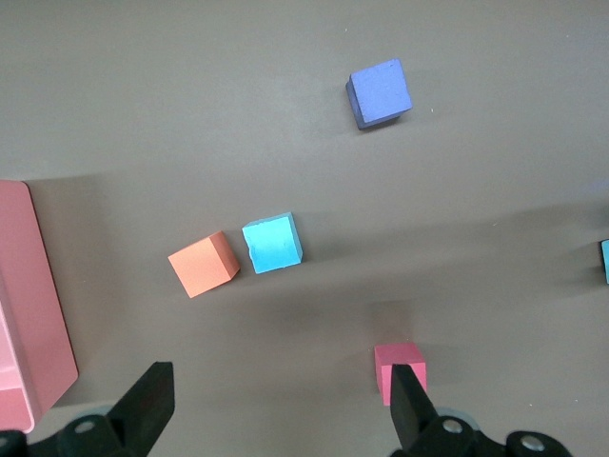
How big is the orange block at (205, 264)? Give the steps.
True size ≈ 7.8 cm
Opposite edges: (179, 278), (232, 251)
Size in the image = √((232 − 179)² + (278 − 251)²) = 59 px
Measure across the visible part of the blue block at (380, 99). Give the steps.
True size ≈ 6.2 cm
Opposite edges: (370, 67), (387, 120)
Size in the image = √((387 − 370)² + (120 − 67)²) = 56 px
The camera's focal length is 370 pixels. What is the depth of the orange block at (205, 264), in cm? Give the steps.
Distance = focal length × true size / size in the image = 370 × 7.8 / 59 = 48.9 cm
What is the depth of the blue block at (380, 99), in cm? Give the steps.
Distance = focal length × true size / size in the image = 370 × 6.2 / 56 = 41.0 cm
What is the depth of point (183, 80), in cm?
48.0
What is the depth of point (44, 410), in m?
0.462
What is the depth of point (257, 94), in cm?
48.3
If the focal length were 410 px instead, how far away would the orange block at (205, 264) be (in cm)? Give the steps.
Distance = focal length × true size / size in the image = 410 × 7.8 / 59 = 54.2 cm
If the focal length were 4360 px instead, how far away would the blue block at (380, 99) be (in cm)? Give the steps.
Distance = focal length × true size / size in the image = 4360 × 6.2 / 56 = 482.7 cm
